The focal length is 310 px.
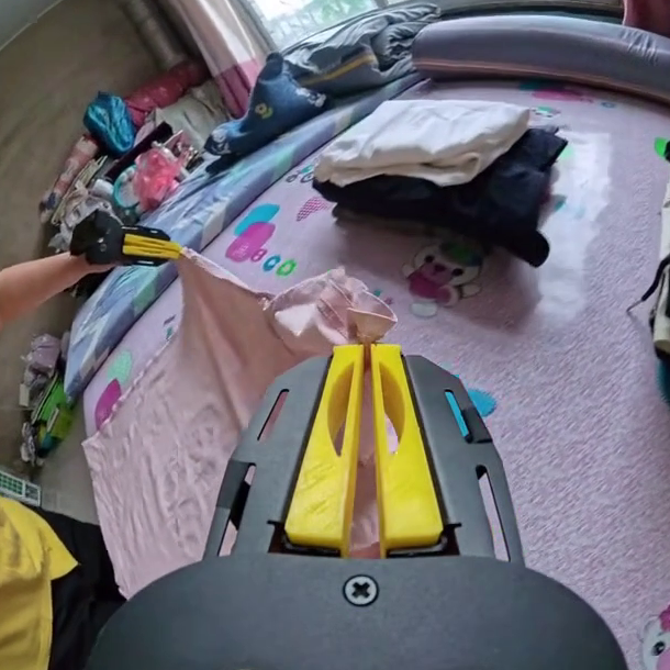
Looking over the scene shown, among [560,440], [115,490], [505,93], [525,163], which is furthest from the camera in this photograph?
[505,93]

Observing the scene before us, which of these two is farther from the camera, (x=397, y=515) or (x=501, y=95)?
(x=501, y=95)

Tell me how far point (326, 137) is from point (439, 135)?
671mm

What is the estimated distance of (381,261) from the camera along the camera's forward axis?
19.01 inches

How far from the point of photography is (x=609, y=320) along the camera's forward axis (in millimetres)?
273

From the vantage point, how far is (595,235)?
333 millimetres

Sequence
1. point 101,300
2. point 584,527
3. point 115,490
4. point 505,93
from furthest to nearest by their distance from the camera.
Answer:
point 101,300, point 505,93, point 115,490, point 584,527

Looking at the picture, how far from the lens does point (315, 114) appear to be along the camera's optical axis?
1.01 meters

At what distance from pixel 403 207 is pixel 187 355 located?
18.51 inches

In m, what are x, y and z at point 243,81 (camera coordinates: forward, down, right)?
(1.730, -1.777, -0.674)

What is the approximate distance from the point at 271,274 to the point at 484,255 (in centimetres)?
39.3

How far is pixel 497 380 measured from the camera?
30.6 centimetres

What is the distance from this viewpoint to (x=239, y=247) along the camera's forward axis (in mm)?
737

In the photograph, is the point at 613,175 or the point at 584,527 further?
the point at 613,175

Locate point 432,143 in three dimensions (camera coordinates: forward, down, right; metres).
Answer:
(0.361, -0.260, 0.126)

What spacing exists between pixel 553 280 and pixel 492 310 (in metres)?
0.09

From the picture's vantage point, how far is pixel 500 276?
1.223 feet

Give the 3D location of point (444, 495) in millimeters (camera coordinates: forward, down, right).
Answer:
(62, 37, 25)

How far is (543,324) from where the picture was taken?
1.022ft

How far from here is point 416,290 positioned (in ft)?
1.38

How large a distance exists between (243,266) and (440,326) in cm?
47.6

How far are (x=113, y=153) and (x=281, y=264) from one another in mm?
2282
